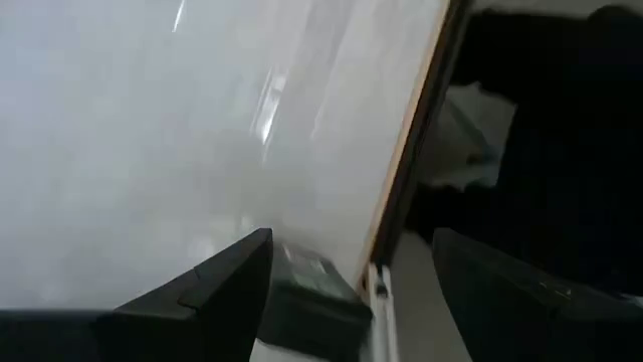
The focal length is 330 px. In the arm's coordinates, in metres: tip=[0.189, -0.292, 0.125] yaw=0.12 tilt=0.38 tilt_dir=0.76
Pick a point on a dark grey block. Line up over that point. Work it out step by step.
Dark grey block: at (311, 291)
Where the gripper would land: (284, 189)
Error right in the image ≈ -0.001 m
Error up in the image ≈ -0.042 m
Image right, in the arm's axes = (cos(yaw), sin(yaw)) = (cos(0.12), sin(0.12)) = (0.993, 0.120)
Image up, in the arm's axes = (-sin(yaw), cos(yaw)) = (-0.120, 0.993)
Move = error right × image right + error up × image up = -0.001 × (0.993, 0.120) + (-0.042) × (-0.120, 0.993) = (0.004, -0.042) m
Target = tip + move = (0.189, -0.292) + (0.004, -0.042) = (0.193, -0.334) m
Distance to move = √(0.004² + (-0.042)²) = 0.042 m
Lined up before moving (within 0.02 m)? 0.042 ≥ 0.02, so no
